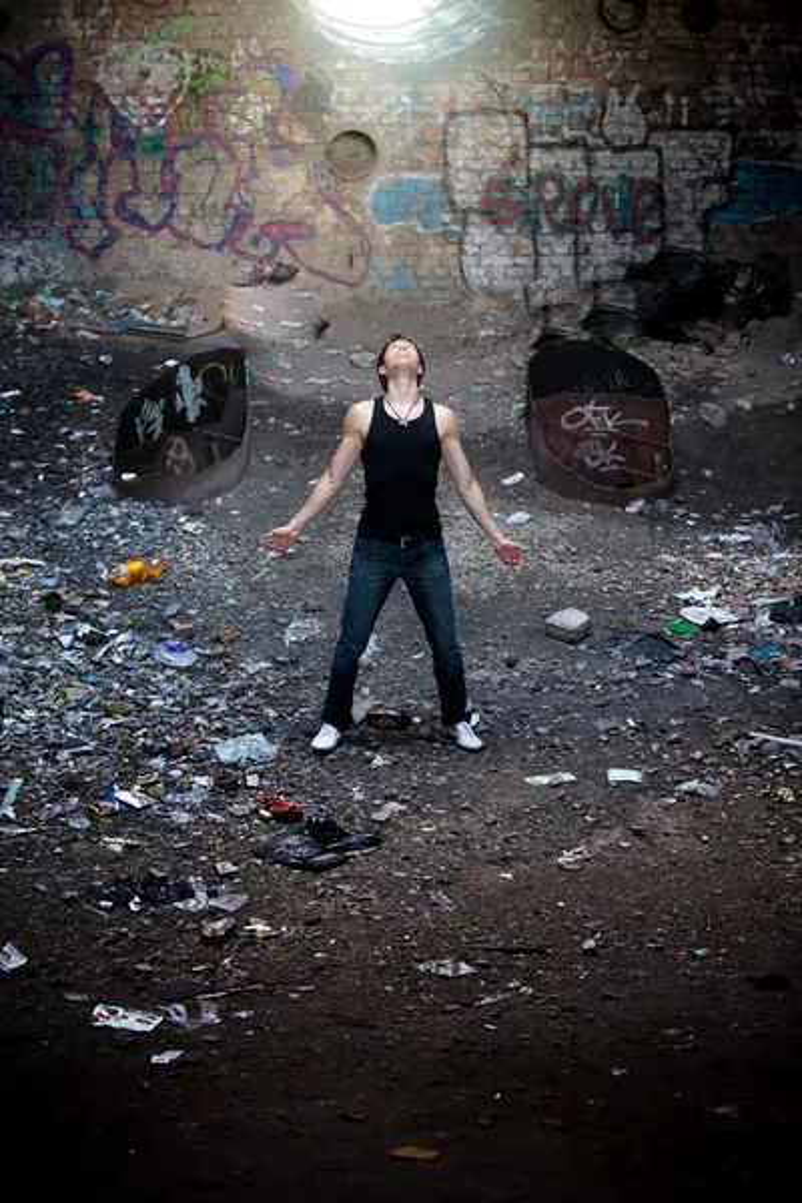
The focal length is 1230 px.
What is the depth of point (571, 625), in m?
6.203
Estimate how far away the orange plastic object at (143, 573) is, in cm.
681.2
